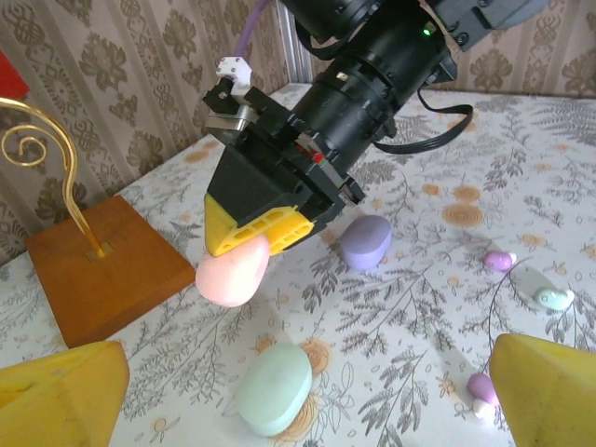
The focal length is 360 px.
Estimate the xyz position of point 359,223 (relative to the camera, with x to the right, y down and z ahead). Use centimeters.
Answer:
(5.6, 0.0, 35.0)

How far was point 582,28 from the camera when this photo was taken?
542 mm

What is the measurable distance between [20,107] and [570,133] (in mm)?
614

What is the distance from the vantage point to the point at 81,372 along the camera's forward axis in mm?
75

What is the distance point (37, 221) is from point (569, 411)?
0.554 m

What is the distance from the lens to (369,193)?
0.434 metres

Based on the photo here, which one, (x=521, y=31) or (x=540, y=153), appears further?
(x=521, y=31)

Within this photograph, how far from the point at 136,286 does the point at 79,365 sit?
0.288m

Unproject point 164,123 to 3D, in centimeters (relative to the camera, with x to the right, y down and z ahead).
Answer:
(-22.2, -16.3, 58.6)

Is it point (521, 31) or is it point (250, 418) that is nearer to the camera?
point (250, 418)

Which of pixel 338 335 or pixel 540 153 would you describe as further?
pixel 540 153

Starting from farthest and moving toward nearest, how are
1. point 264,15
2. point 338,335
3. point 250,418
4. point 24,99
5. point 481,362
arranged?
point 264,15 > point 24,99 > point 338,335 > point 481,362 > point 250,418

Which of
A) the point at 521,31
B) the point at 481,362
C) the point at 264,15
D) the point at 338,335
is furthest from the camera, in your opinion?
the point at 264,15

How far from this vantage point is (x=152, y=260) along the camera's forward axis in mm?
366

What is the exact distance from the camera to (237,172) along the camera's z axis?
8.90 inches

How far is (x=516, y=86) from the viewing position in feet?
2.069

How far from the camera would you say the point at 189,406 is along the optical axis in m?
0.258

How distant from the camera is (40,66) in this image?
42.8 centimetres

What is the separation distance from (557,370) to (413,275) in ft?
0.852

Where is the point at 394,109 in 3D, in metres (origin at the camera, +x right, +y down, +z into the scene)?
(0.061, -0.075, 0.238)

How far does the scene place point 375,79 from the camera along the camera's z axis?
0.225 meters

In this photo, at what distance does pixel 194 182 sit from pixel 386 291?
326mm

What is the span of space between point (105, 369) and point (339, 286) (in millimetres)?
257
